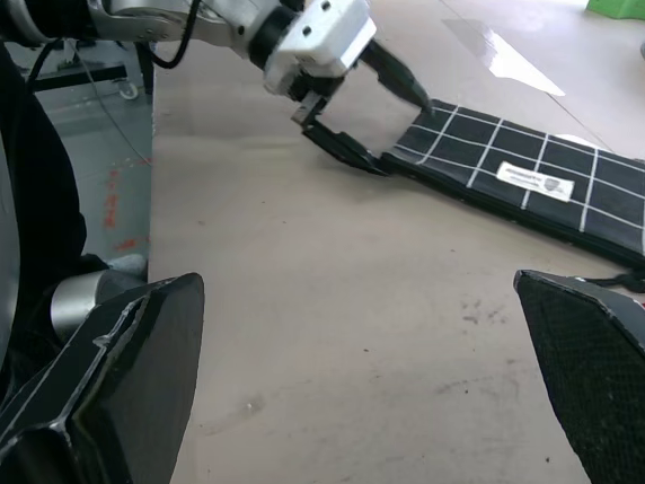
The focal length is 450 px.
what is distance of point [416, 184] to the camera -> roughly 32.4 centimetres
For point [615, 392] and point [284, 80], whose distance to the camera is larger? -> point [284, 80]
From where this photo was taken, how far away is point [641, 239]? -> roughly 28.1 centimetres
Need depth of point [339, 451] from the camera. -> roughly 19.5 centimetres
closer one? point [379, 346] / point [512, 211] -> point [379, 346]
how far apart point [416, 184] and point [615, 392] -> roughly 26.2 centimetres
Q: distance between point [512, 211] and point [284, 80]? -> roughly 17.8 centimetres
